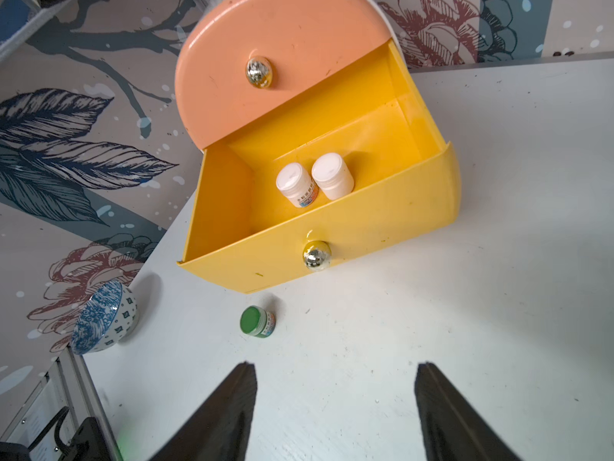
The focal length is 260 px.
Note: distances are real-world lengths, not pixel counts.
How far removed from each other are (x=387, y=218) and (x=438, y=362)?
0.517 ft

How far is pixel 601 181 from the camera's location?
23.2cm

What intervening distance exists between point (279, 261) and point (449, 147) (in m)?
0.149

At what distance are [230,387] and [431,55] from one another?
1.827 feet

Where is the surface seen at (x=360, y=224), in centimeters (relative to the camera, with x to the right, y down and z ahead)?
(4.0, -0.4, 18.8)

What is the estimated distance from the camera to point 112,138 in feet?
1.869

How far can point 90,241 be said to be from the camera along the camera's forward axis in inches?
23.15

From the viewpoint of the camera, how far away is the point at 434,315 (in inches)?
10.28

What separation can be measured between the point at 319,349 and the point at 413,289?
5.14 inches

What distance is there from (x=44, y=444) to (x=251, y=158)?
579 mm

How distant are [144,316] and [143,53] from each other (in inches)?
19.46

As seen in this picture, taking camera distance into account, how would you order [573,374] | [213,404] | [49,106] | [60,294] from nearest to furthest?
[213,404] → [573,374] → [49,106] → [60,294]

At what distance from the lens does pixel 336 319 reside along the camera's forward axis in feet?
1.038

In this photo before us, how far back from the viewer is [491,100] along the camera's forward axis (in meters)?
0.336

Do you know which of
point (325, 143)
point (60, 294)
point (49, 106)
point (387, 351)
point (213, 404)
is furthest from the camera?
point (60, 294)

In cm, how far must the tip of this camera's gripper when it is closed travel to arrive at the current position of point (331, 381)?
22.1

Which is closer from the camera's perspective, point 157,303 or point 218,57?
point 218,57

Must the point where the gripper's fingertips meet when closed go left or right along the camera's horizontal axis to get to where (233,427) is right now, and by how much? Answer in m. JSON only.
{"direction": "left", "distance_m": 0.032}

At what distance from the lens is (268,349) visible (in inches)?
13.68

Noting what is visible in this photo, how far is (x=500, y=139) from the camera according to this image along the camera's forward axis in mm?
304

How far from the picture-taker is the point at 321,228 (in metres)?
0.190

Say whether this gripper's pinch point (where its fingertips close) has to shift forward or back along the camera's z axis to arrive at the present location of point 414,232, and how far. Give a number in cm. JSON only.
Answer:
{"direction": "forward", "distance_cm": 10.5}

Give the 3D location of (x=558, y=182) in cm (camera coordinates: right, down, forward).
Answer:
(27.2, -4.8, 25.1)

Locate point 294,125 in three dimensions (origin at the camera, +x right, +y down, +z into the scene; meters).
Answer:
(-0.012, -0.113, 0.298)

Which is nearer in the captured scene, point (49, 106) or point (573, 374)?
point (573, 374)

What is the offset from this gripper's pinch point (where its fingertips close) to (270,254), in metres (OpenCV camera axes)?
(-0.038, -0.032, 0.117)

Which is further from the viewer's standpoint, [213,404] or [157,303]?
[157,303]
